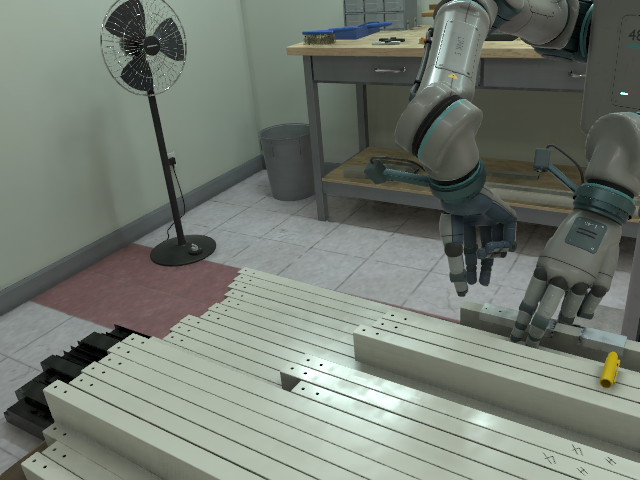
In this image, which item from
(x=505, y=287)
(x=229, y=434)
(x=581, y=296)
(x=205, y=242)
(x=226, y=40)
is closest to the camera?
(x=229, y=434)

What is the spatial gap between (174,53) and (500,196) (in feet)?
5.12

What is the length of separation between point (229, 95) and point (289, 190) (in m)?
0.72

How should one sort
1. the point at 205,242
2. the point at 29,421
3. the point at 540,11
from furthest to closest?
the point at 205,242 > the point at 29,421 > the point at 540,11

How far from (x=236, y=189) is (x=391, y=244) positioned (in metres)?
1.25

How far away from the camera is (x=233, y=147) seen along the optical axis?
372.6cm

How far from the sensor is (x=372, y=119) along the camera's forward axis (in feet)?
11.25

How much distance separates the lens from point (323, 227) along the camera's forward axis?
10.158 feet

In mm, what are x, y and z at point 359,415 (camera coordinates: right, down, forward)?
(37, 164, 561)

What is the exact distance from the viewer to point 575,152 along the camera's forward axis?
9.600ft

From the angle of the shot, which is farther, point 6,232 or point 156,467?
point 6,232

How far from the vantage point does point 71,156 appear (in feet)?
9.02

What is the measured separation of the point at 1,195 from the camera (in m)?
2.49

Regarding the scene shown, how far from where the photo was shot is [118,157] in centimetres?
297.9

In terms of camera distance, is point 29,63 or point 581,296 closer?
point 581,296

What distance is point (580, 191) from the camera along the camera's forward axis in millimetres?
673

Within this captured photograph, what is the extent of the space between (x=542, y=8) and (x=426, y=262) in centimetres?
180.7

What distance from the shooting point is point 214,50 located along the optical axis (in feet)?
11.29

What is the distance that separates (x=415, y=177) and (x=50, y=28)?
7.889 ft

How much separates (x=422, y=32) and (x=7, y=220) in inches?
80.02

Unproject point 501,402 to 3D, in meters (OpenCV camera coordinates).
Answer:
(0.184, 0.165, 0.606)

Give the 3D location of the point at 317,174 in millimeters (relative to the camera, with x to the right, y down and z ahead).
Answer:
(-13, -334, 3051)

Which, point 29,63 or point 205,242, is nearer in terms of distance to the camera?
point 29,63
